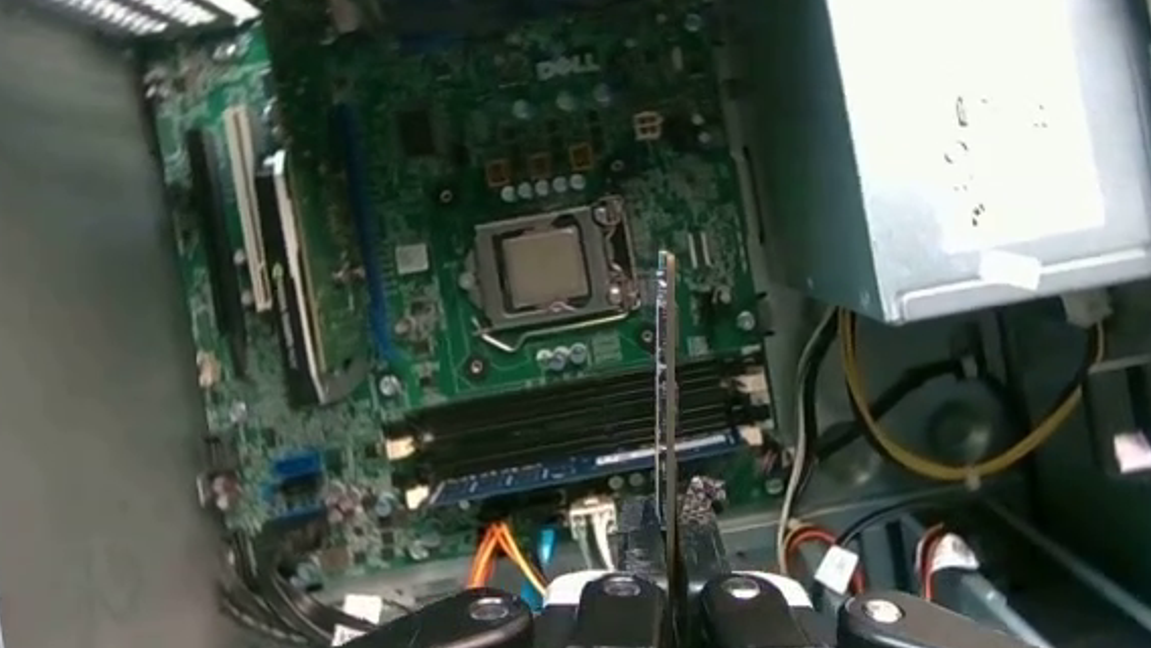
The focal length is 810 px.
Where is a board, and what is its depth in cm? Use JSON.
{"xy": [448, 138], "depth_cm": 34.8}
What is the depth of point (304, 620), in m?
0.282
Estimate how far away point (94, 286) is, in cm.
29.5
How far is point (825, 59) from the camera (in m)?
0.219
